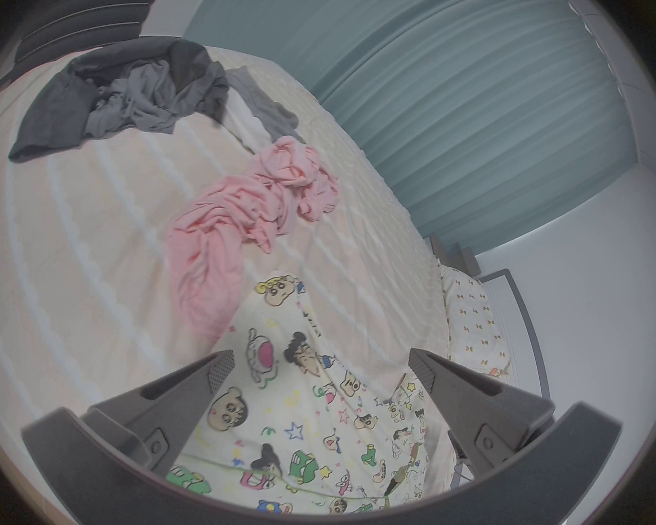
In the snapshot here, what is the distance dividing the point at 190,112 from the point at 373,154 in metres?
1.155

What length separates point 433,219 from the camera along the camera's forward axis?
4.331ft

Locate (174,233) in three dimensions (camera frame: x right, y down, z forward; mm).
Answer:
(-170, -32, 169)

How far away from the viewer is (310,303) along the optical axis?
28.7cm

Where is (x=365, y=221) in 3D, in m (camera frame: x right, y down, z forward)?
(0.115, -0.124, 0.561)

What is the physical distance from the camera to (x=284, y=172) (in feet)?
0.832

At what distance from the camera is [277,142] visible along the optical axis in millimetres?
265

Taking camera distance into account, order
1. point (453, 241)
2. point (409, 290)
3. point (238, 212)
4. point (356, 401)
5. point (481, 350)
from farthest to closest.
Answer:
1. point (453, 241)
2. point (481, 350)
3. point (409, 290)
4. point (356, 401)
5. point (238, 212)

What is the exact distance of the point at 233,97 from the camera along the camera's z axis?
0.255 m

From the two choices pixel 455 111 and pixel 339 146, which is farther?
pixel 455 111

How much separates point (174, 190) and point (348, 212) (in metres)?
0.397

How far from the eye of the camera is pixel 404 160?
1.108m

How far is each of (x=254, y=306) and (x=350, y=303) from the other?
0.193 m

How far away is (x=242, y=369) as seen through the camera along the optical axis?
17.7cm

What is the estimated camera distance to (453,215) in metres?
1.285

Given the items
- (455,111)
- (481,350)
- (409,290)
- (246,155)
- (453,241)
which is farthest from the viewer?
(453,241)

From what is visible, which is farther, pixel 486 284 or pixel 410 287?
pixel 486 284

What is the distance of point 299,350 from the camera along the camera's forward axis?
235 millimetres

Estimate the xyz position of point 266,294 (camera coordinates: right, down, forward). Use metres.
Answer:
(-0.083, 0.044, 0.242)

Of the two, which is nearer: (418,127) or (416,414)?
(416,414)

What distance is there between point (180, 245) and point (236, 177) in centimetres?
11.6

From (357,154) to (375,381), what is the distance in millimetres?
924

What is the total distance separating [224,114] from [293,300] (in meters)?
0.376
